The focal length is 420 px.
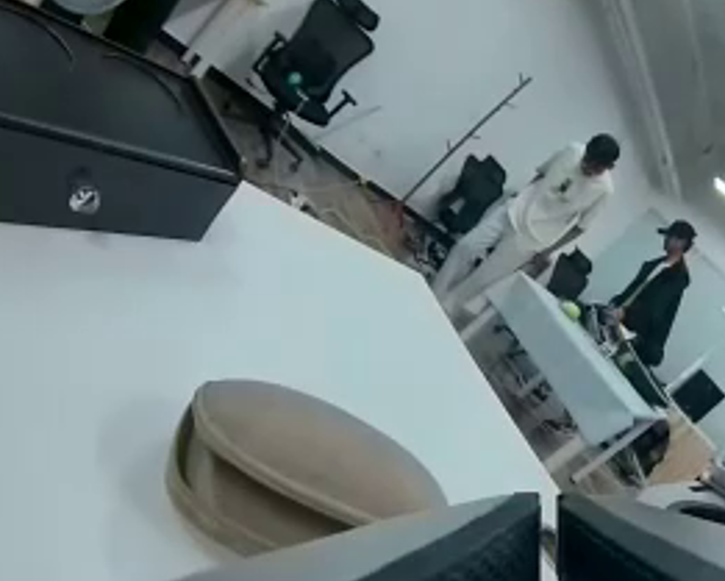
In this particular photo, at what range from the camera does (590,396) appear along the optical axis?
4.349ft

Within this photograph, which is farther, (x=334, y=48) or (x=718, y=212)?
(x=718, y=212)

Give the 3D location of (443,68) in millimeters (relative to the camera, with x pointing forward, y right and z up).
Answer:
(3244, 550, 1839)

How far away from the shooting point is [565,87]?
141.32 inches

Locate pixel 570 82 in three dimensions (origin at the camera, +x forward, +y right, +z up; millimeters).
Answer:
(3562, 1910, 2138)

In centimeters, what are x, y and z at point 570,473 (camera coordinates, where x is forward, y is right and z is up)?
(224.7, 120.1, -117.1)

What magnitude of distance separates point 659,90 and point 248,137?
3.895 m

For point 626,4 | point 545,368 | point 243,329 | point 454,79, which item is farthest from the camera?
point 454,79

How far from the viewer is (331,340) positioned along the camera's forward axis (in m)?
0.419

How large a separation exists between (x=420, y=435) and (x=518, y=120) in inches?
159.98

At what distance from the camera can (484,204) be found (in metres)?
3.580

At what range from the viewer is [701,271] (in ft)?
12.512

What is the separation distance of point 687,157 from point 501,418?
5411mm

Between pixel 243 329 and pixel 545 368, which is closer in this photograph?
pixel 243 329

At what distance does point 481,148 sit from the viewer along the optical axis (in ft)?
12.744

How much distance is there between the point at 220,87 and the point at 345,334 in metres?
2.985

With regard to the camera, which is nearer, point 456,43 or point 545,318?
point 545,318

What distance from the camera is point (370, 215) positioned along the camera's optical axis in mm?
3332

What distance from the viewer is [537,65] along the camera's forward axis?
337.1 centimetres

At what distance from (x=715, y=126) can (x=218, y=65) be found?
5164 millimetres

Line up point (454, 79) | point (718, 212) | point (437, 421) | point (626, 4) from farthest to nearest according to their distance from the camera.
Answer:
point (718, 212), point (454, 79), point (626, 4), point (437, 421)

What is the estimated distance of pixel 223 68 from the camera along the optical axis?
9.484 feet

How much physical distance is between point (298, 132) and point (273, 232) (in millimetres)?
3098
